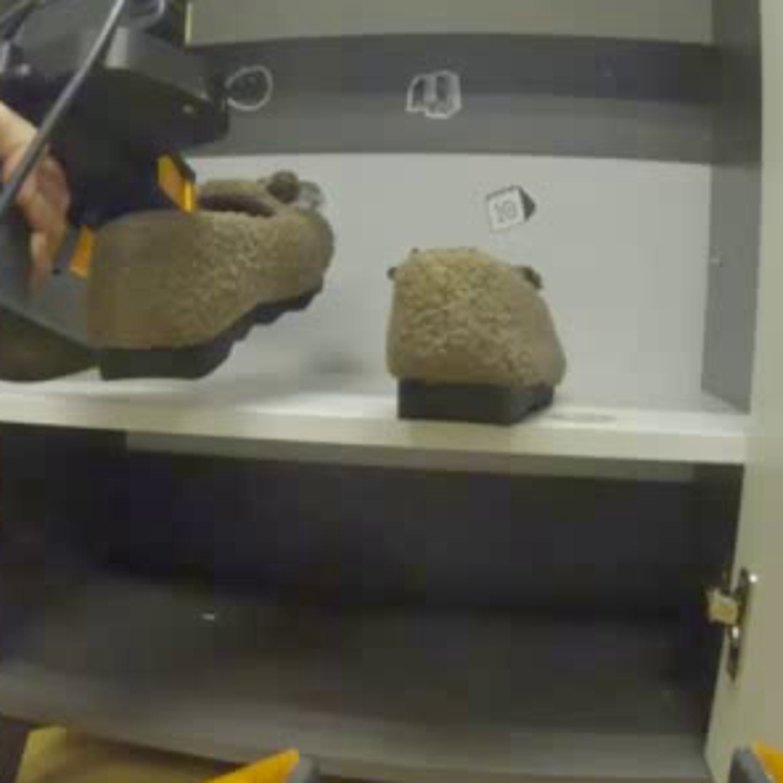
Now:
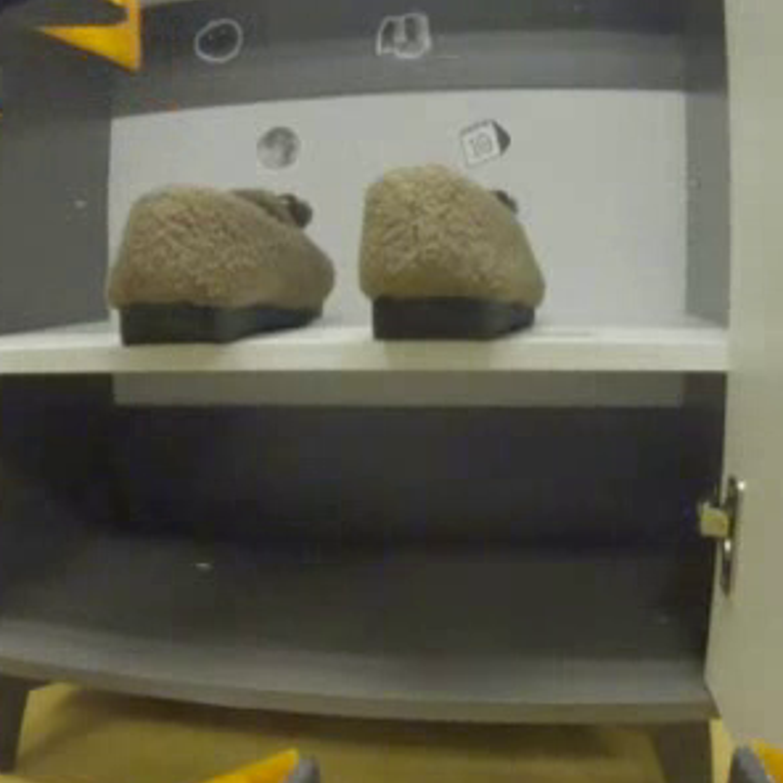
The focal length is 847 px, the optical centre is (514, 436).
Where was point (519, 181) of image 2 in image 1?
[542, 252]
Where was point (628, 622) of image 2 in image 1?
[630, 696]
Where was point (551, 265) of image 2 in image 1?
[571, 343]
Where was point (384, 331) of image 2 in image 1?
[408, 411]
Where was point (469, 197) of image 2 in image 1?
[500, 280]
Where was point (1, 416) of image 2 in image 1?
[12, 460]
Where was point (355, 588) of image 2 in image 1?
[360, 648]
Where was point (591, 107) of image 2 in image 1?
[617, 177]
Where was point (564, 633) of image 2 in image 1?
[566, 704]
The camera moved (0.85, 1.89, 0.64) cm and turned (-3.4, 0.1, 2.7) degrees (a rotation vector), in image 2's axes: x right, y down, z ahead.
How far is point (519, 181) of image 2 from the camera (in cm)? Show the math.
Same point in image 1: (542, 252)
Lens distortion: too large to triangulate
Depth ≈ 64.0 cm
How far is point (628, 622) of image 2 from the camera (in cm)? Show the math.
Same point in image 1: (630, 696)
Lens distortion: too large to triangulate
Depth ≈ 49.3 cm
